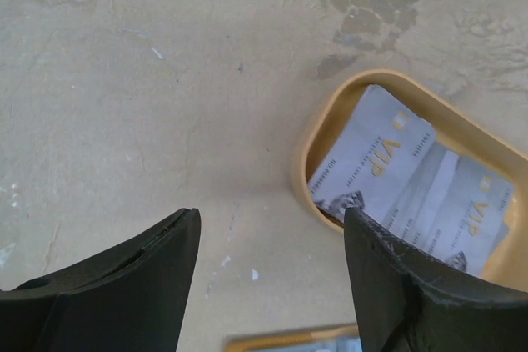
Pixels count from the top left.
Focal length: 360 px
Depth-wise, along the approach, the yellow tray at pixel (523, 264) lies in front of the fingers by 3.4cm.
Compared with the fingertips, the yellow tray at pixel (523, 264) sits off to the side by 17.9cm to the right.
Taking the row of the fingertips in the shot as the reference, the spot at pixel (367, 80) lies above it.
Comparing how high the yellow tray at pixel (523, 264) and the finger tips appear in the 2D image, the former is lower.
